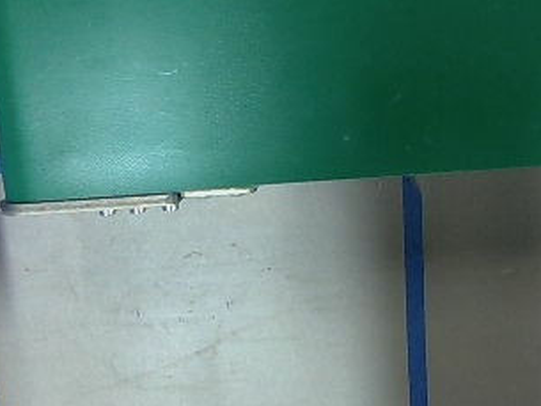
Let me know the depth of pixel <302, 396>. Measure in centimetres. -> That's 46.0 cm.
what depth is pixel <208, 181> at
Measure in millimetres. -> The depth is 367 mm.
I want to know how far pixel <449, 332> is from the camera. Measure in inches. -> Maybe 17.5 in.
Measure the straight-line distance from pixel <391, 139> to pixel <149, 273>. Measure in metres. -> 0.165 m or so.
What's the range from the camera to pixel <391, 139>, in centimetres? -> About 35.8 cm from the camera.
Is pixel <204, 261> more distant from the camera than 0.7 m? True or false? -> False
